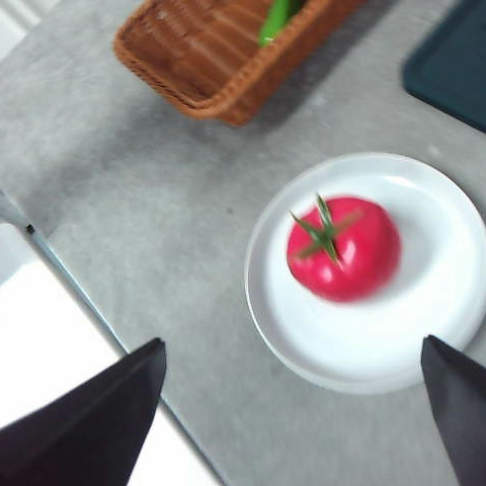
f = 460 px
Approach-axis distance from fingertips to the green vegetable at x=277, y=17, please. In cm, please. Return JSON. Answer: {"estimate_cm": 38.1}
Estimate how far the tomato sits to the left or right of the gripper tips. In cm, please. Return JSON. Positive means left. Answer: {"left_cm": -3.3}
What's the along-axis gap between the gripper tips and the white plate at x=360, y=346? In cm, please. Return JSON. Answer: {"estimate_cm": 17.8}
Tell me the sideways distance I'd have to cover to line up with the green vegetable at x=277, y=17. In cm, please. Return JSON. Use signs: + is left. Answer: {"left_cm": 1.5}
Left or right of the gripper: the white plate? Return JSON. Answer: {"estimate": "right"}
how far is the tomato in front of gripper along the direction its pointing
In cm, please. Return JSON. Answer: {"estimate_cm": 17.2}
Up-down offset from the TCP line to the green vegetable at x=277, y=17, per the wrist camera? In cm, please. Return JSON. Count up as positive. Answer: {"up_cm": 11.3}
